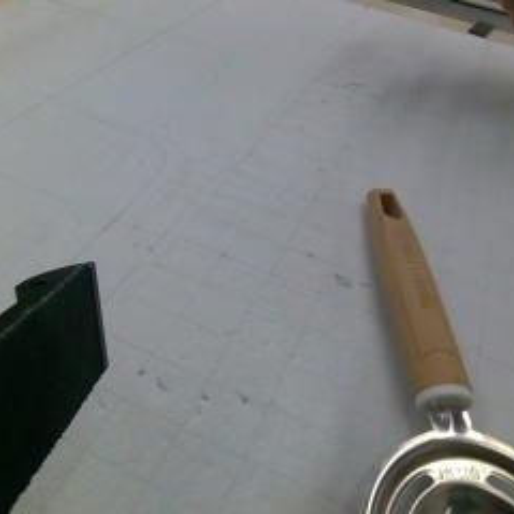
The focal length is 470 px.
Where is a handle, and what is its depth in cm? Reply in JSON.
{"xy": [440, 386], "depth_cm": 15.8}
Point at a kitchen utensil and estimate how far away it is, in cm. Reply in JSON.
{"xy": [452, 472], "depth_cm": 14.8}
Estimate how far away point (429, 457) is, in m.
0.149
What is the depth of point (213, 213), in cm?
23.4
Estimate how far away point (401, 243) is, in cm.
21.0
